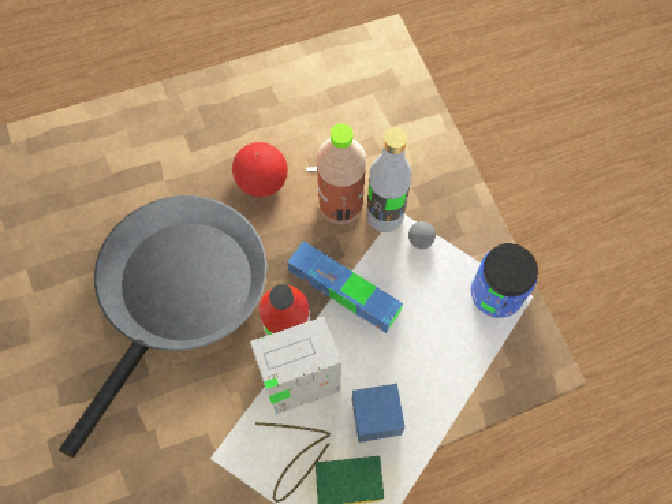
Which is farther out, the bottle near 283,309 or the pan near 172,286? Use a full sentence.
Between the bottle near 283,309 and the pan near 172,286, the greater distance from the camera belongs to the pan.
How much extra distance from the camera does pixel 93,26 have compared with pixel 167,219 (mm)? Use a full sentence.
From the camera, pixel 93,26 is more distant than pixel 167,219 by 1279 mm.
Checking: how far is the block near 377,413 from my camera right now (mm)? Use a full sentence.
Measured from the camera, the block near 377,413 is 1020 mm away.
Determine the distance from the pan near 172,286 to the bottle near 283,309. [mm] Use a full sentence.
In the real scene, the pan near 172,286 and the bottle near 283,309 are separated by 247 mm, point to point.
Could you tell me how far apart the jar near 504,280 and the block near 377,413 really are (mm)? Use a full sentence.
The direct distance between the jar near 504,280 and the block near 377,413 works out to 255 mm.
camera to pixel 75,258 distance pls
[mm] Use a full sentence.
As far as I can tell, pixel 75,258 is 1176 mm from the camera.
